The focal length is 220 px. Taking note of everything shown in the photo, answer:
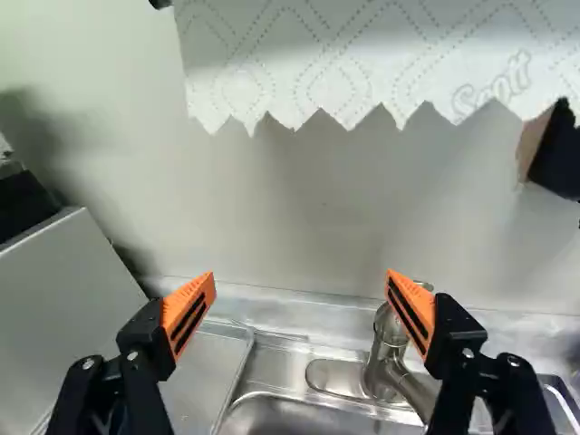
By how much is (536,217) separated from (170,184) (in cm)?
54.9

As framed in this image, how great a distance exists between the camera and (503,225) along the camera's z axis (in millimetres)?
294

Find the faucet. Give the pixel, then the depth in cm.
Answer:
[390, 349], 28.9 cm

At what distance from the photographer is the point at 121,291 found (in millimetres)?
410

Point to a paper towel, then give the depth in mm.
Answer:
[362,63], 88 mm

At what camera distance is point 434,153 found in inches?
10.43

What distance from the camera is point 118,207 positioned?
0.43m

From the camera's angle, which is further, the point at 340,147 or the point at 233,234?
the point at 233,234

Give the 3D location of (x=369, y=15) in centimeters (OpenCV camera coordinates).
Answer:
(2.8, -8.2, 8.3)

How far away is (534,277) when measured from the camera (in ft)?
1.08

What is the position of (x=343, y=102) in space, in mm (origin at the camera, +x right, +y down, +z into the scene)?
(19, -53, 92)

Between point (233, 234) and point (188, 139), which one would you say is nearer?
point (188, 139)

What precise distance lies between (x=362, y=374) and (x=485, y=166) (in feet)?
1.24

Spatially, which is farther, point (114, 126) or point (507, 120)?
point (114, 126)

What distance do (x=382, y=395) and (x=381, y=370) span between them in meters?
0.08

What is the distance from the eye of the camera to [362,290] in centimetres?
41.7

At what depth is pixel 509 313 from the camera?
36.9 centimetres

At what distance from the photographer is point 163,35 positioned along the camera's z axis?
25.7 centimetres

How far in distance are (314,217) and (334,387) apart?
302 mm
